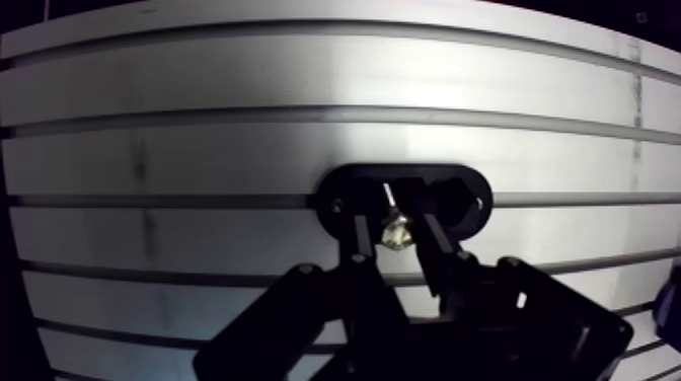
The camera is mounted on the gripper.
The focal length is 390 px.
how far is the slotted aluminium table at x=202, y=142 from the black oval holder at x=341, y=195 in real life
Roughly 8.5 centimeters.
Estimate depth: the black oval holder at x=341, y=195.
Roughly 21.0 centimeters.
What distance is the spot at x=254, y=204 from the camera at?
Roughly 22.6 centimeters.
